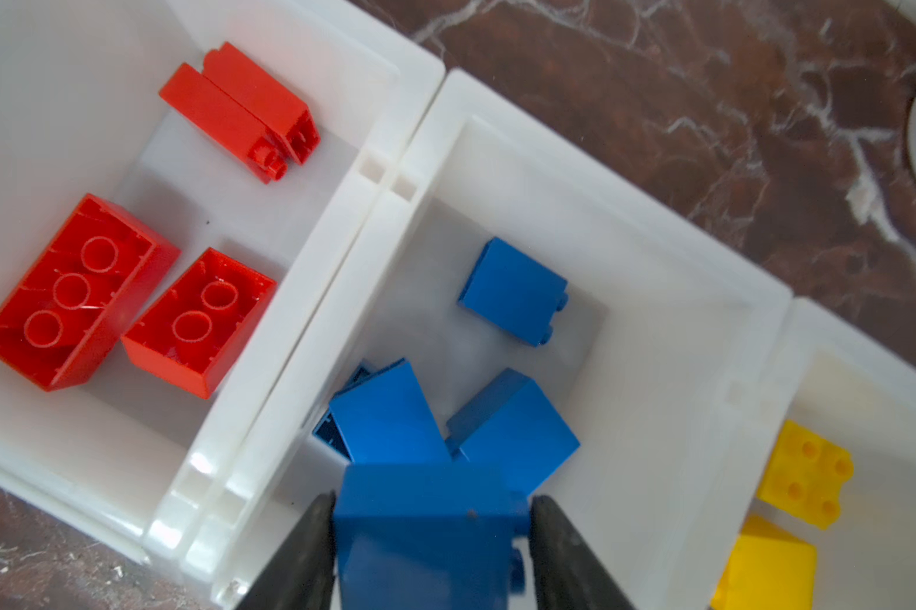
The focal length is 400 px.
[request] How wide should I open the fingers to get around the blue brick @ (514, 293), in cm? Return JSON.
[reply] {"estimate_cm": 4.0}
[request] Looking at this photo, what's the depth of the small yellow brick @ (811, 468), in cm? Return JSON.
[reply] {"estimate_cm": 15.5}
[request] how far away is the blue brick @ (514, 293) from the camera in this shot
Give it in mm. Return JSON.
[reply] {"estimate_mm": 172}
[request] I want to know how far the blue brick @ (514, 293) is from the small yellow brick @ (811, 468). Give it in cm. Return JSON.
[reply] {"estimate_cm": 13.1}
